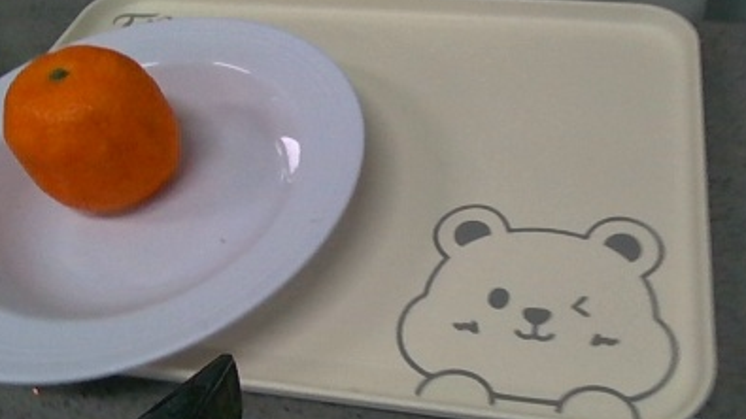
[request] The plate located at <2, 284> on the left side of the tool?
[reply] Yes.
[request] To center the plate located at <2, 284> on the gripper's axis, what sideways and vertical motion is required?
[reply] Left: 21.8 cm and down: 12.6 cm.
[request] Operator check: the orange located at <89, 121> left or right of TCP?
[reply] Left.
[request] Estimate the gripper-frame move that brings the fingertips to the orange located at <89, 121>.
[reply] Left: 17.4 cm, down: 6.0 cm and forward: 22.3 cm.
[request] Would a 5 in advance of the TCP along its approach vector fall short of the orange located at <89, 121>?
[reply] Yes.
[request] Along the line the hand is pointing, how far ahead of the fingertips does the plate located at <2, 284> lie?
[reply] 19.4 cm.
